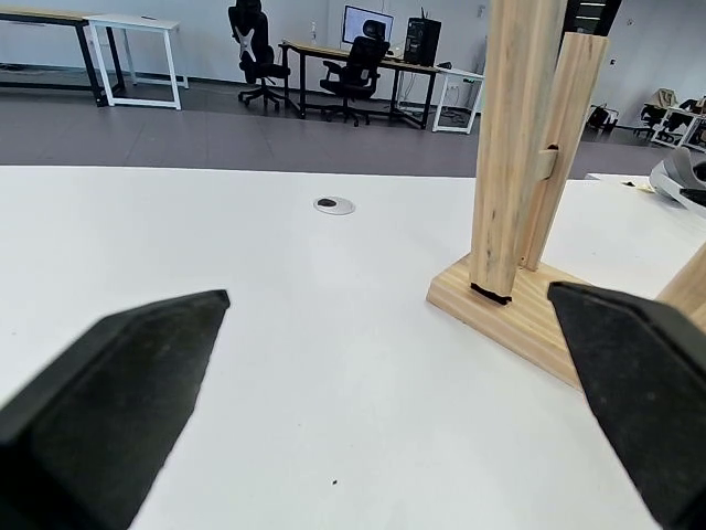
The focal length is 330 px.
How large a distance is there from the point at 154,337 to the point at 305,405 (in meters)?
0.17

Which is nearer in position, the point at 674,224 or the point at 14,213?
the point at 14,213

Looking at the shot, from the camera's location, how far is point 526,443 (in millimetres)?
221

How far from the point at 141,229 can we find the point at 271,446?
0.28 metres

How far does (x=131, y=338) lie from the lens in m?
0.06

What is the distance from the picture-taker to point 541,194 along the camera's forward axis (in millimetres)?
307

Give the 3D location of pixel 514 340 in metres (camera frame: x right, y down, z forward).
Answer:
(0.118, 0.049, 0.281)

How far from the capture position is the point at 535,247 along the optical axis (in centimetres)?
33.5

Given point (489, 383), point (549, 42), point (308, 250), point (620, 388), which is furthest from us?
point (308, 250)

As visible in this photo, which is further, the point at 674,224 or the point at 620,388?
the point at 674,224

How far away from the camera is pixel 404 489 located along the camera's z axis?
18.5 cm

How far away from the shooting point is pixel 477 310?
0.960 ft

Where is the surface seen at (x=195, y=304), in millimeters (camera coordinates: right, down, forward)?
(-42, 5, 79)

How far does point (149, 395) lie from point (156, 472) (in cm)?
1.7

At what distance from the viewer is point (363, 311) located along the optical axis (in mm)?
296

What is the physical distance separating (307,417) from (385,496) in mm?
63

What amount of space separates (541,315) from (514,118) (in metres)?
0.17

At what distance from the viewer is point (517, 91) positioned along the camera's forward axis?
202 millimetres

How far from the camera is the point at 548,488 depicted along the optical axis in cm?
19.9

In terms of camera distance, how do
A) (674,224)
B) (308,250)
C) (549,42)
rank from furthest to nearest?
(674,224) > (308,250) > (549,42)

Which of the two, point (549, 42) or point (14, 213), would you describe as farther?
point (14, 213)

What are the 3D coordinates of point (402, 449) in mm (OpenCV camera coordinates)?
(17, 102, 203)

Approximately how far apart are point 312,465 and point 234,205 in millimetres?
331
